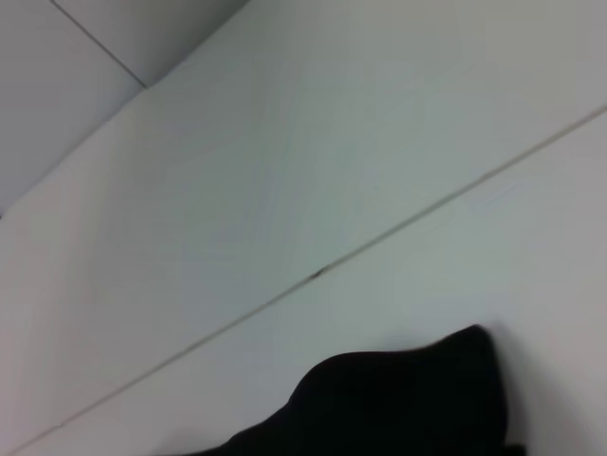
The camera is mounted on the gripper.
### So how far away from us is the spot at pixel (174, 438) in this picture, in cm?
Roughly 35.5 cm.

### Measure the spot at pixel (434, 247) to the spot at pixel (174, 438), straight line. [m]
roughly 0.197 m

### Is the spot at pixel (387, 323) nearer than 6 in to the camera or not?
no

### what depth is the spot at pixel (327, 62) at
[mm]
Approximately 530 mm.

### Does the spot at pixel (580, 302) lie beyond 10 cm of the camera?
yes

